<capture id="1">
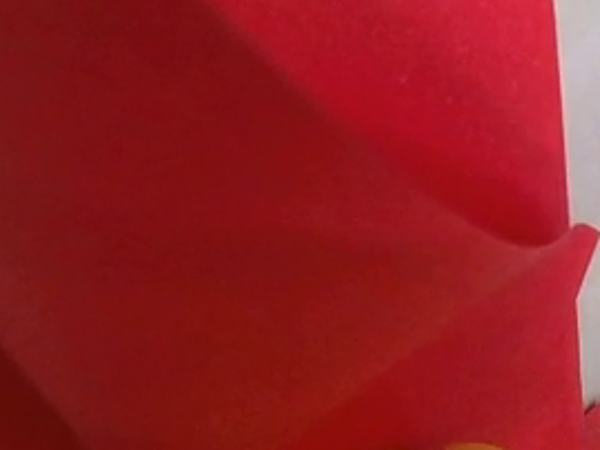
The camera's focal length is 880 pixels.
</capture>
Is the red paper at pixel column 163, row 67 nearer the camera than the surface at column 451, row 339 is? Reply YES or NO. YES
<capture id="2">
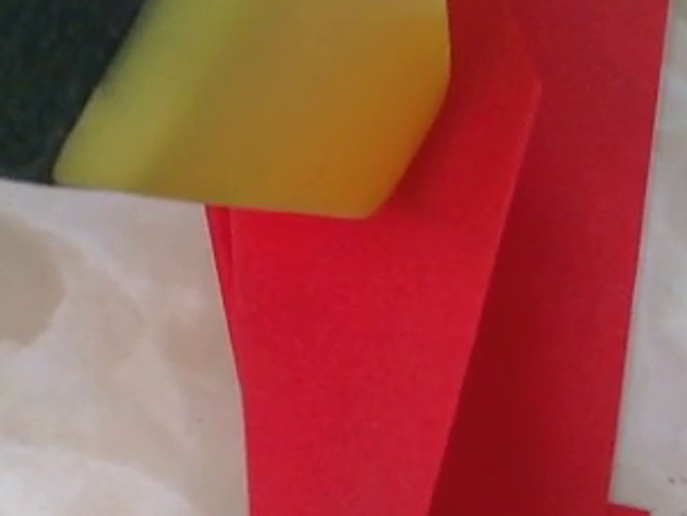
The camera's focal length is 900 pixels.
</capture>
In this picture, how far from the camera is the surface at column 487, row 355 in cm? 10.6 cm
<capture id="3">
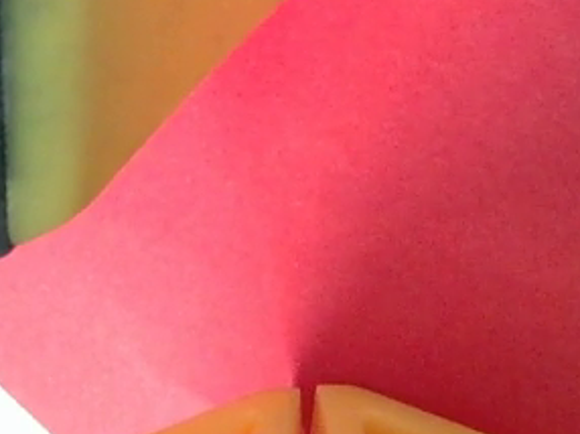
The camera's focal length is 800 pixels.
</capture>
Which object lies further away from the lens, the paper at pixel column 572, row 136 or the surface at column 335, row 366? The surface at column 335, row 366
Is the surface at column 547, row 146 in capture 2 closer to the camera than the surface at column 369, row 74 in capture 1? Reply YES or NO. NO
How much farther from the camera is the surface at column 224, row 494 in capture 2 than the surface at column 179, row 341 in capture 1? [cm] 3.5 cm
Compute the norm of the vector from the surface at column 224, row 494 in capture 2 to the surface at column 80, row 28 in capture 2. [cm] 7.5 cm
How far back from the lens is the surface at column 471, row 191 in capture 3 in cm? 7.8 cm
